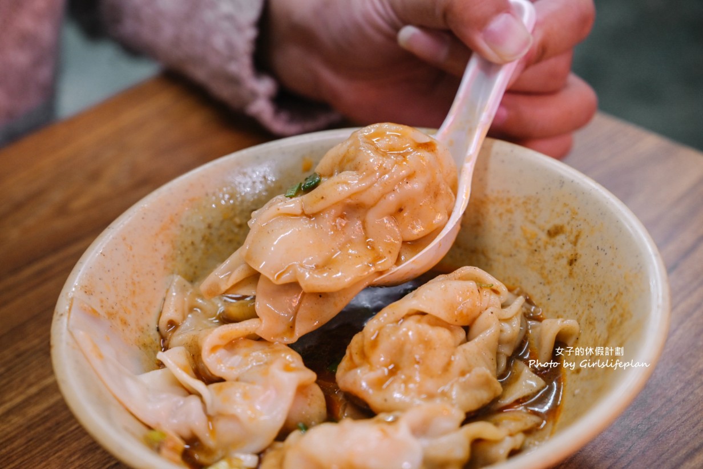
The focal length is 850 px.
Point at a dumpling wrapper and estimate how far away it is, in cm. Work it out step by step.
Pixel: (342, 229)
Edge pixels: (206, 296), (443, 146)
Span in the image = √((443 - 206)² + (296 - 146)²) = 280 px
Physical span ≈ 7.0 cm
Depth = focal length × physical span / span in the image = 850 × 7.0 / 280 = 21.2 cm
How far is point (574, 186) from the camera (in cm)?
21.3
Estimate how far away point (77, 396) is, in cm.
17.3
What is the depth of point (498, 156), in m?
0.228
